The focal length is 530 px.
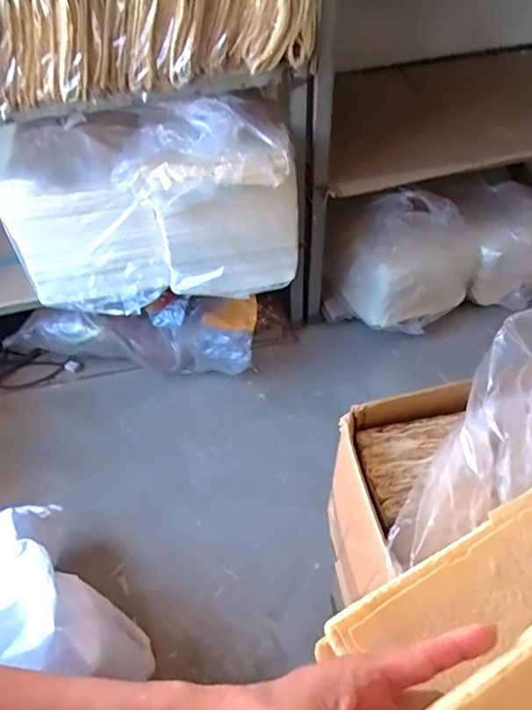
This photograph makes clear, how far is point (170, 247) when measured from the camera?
1.253 metres

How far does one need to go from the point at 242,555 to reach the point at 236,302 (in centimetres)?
69.7

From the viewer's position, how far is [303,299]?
1.684 meters

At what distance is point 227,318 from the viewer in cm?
145.5

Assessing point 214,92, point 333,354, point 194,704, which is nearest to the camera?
point 194,704

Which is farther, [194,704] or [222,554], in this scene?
[222,554]

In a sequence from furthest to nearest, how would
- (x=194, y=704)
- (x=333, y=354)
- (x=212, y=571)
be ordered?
(x=333, y=354) → (x=212, y=571) → (x=194, y=704)

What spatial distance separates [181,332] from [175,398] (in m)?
0.201

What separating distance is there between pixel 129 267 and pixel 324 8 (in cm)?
68.8

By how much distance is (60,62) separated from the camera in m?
0.973

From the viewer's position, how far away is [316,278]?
1.611 m

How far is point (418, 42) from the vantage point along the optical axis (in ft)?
5.426

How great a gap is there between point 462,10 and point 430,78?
8.01 inches

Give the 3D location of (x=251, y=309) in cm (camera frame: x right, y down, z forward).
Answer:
(-3.9, -12.3, 145.2)

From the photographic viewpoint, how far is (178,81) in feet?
3.474

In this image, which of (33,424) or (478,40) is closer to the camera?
(33,424)

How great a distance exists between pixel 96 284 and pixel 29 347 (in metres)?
0.446

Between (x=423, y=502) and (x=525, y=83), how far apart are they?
1.796m

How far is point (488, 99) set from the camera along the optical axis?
1716mm

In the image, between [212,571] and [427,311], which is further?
[427,311]

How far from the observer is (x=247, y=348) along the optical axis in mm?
1487

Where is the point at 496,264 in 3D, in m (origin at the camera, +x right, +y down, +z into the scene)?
(0.725, -0.286, 1.678)

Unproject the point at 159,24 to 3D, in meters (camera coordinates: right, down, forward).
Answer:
(-0.201, -0.623, 1.005)
